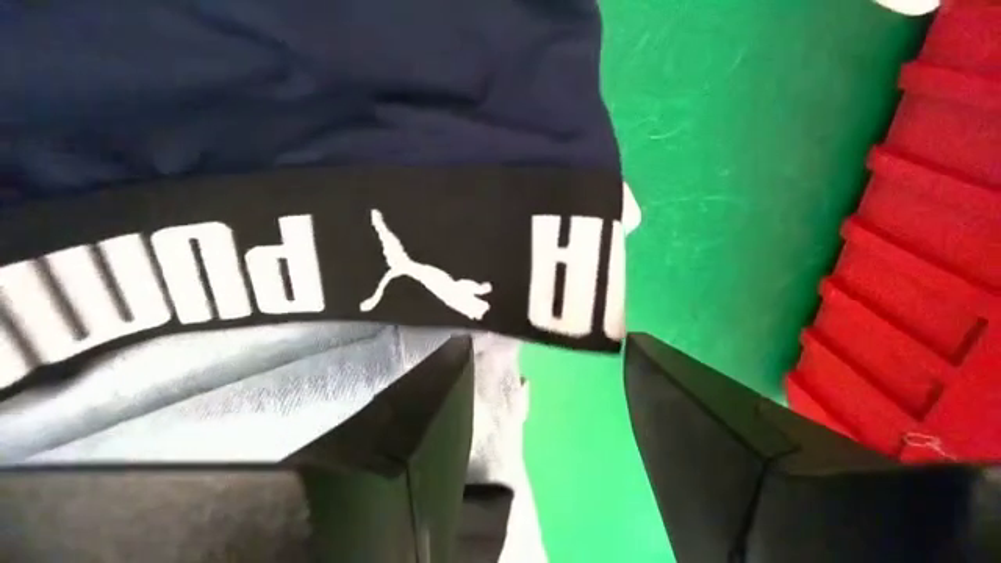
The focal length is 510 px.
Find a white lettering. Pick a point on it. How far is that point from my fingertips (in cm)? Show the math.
Where the fingertips would meet: pixel (546, 368), depth ≈ 10.9 cm
White lettering: pixel (293, 251), depth ≈ 13.8 cm
Ahead = object depth − fingertip depth = 13.8 − 10.9 = 2.9 cm
Right of the fingertips ≈ -6.6 cm
Down from the fingertips ≈ -2.7 cm
Total distance = √(ahead² + right² + down²) = √(2.9² + (-6.6)² + (-2.7)²) = 7.7 cm
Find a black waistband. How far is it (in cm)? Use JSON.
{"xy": [463, 279], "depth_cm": 14.7}
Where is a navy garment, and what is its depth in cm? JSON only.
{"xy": [158, 88], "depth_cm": 11.6}
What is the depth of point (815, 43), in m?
0.174
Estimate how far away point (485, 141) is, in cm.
14.1
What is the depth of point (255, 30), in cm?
11.6
